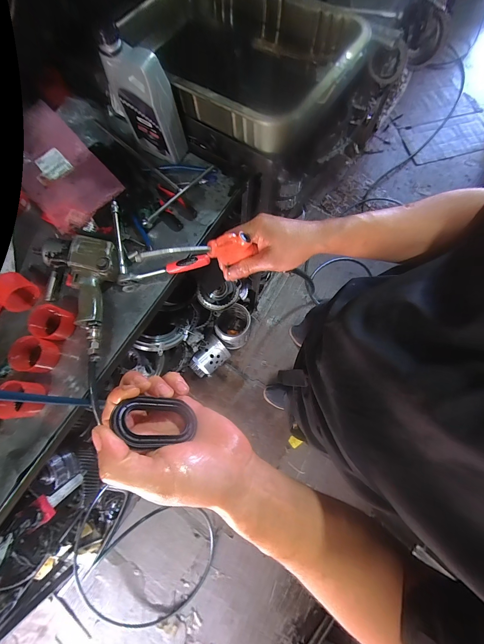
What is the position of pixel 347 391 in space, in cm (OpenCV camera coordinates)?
(11.5, 7.6, 30.0)

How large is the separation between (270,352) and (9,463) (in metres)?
1.033

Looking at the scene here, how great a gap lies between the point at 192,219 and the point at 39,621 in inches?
65.61

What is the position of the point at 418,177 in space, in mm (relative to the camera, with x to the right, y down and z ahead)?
(961, -792, 1504)

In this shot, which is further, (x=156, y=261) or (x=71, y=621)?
(x=71, y=621)

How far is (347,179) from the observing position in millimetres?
1523

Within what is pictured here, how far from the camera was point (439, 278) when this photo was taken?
0.275 meters

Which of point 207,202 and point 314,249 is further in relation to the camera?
point 207,202

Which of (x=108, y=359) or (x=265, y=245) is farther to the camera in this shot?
(x=108, y=359)

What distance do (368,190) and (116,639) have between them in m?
2.336

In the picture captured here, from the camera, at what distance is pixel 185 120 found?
0.650 metres

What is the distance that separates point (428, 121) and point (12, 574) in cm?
261.2

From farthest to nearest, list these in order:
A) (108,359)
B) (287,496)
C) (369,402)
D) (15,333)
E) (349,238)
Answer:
(15,333) → (108,359) → (349,238) → (369,402) → (287,496)

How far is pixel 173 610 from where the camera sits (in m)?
1.086

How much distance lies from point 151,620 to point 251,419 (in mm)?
842

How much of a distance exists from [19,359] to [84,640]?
1.333 m

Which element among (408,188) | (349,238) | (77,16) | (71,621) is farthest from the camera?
(408,188)

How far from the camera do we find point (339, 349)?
1.075 ft

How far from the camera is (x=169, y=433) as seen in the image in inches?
9.54

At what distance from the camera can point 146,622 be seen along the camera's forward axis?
1068mm

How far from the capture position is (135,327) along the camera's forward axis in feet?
1.823

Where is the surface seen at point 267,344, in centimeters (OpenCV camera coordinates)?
(12.7, 11.3, 137.2)

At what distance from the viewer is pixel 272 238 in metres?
0.355
